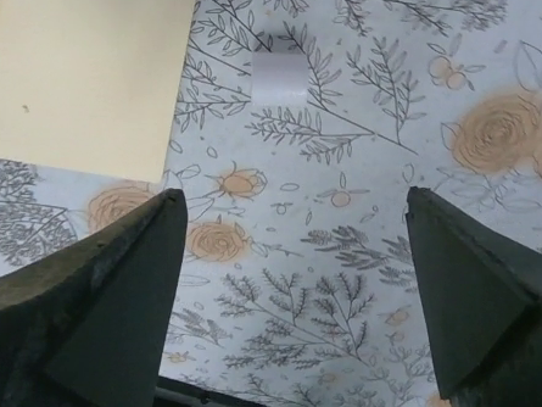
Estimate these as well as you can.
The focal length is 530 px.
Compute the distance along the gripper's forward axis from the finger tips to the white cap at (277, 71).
6.7 cm more.
